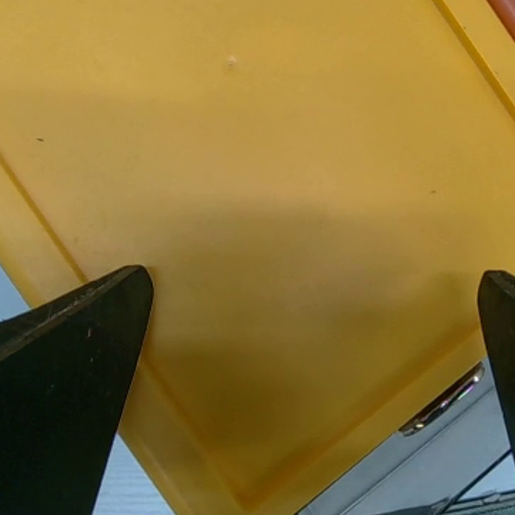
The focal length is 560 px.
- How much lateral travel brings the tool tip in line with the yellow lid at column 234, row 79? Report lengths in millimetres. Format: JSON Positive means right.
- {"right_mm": -24}
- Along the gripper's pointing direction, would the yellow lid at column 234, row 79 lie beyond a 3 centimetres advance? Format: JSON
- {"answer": true}
